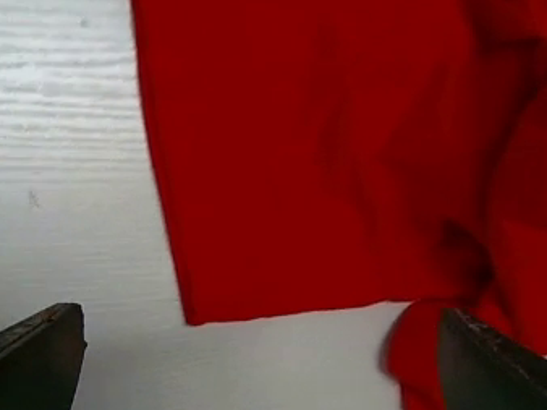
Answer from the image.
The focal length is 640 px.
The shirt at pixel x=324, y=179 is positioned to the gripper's right.
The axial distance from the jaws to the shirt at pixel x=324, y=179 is 13 cm.
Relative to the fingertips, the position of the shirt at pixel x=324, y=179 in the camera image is higher.
